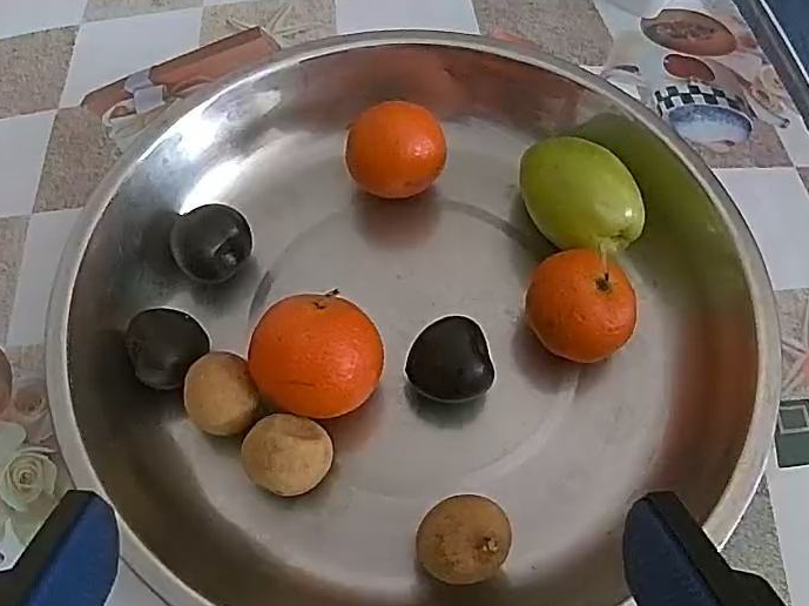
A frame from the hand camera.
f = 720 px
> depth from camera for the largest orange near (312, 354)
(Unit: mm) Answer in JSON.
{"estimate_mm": 206}
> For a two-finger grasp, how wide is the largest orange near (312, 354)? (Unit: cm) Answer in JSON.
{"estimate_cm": 3.9}
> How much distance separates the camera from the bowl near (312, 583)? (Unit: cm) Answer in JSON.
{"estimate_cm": 20.1}
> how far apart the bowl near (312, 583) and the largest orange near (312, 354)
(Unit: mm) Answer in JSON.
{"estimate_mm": 68}
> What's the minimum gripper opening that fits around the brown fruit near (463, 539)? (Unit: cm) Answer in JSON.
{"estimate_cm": 2.7}
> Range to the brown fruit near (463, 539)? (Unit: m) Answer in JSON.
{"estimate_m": 0.189}
